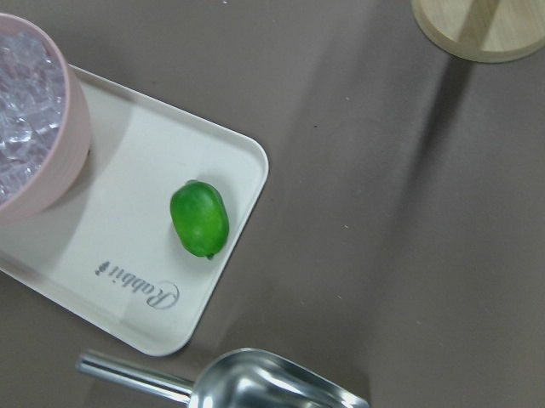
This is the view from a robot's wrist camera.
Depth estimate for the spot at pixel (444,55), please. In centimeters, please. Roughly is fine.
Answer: 39 cm
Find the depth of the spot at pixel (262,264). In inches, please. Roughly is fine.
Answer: 14 in
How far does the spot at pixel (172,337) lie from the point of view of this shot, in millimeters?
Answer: 359 mm
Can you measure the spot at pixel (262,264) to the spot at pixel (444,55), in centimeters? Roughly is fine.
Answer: 28 cm
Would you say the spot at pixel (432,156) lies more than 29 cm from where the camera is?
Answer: Yep
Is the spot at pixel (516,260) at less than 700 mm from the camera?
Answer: Yep
